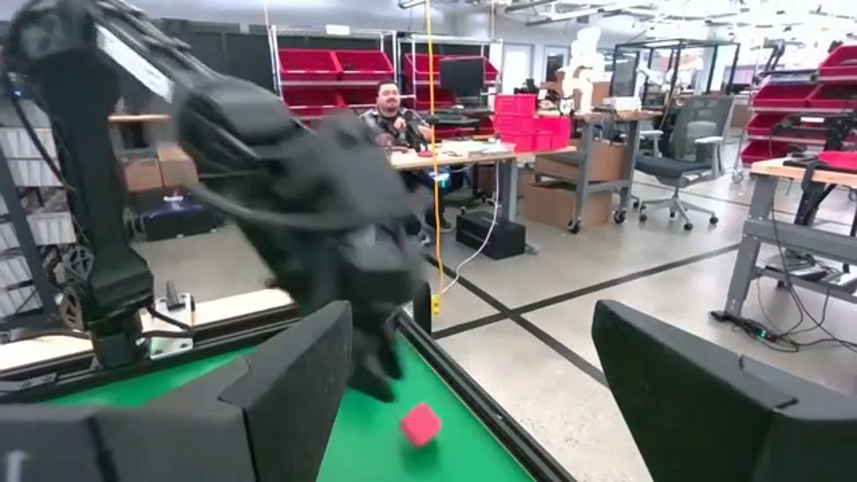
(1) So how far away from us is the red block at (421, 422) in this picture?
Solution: About 0.445 meters
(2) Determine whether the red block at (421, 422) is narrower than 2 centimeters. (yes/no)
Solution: No
